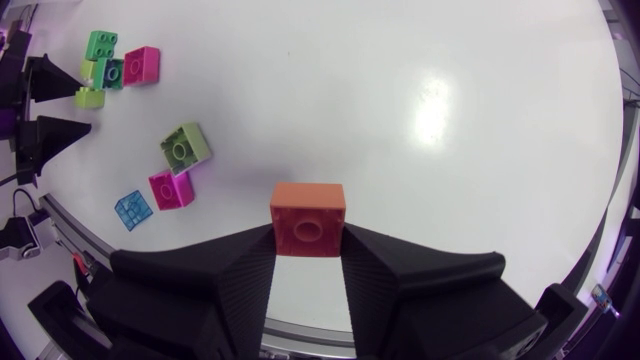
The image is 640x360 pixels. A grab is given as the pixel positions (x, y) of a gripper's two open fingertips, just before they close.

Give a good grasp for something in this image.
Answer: [[160, 138], [214, 179]]

